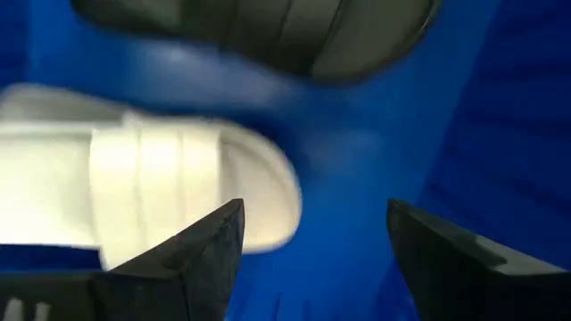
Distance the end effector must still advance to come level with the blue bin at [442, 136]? 14.2 cm more.
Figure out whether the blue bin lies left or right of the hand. I'm going with right.
